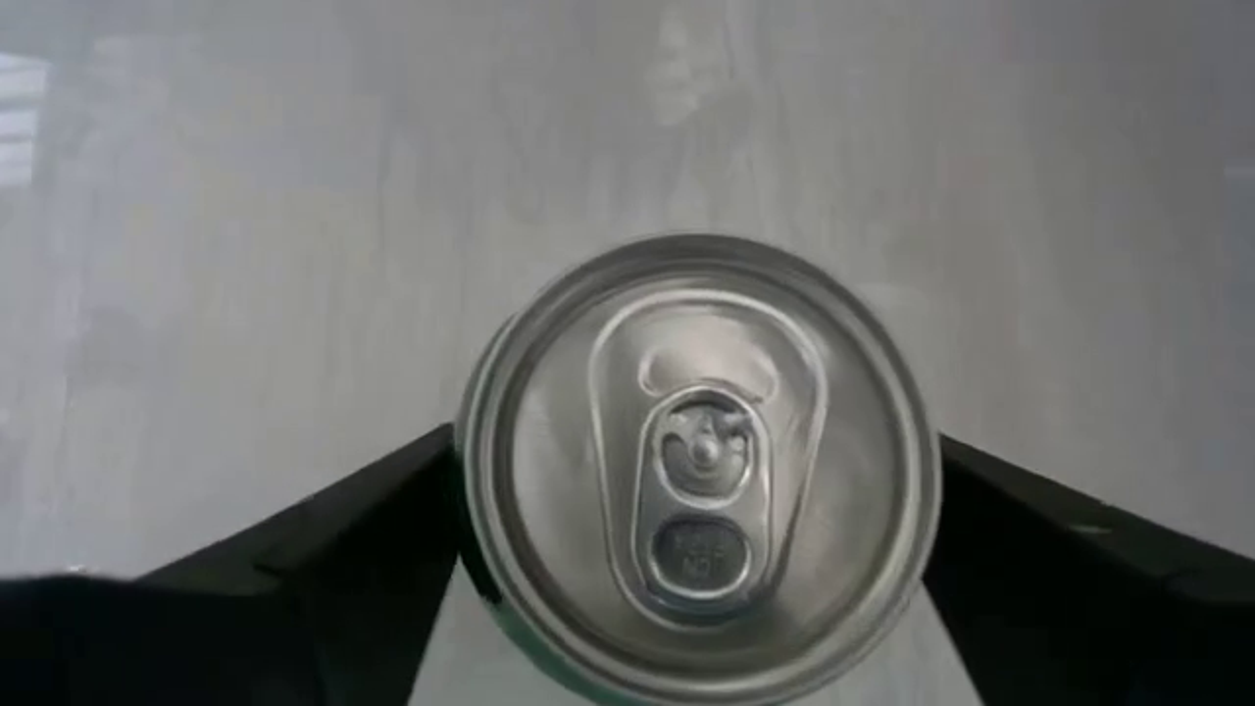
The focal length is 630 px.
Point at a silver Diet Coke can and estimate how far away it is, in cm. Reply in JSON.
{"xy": [699, 440], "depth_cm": 8.9}
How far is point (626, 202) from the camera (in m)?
0.22
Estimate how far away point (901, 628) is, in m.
0.18
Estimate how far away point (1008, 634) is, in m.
0.08
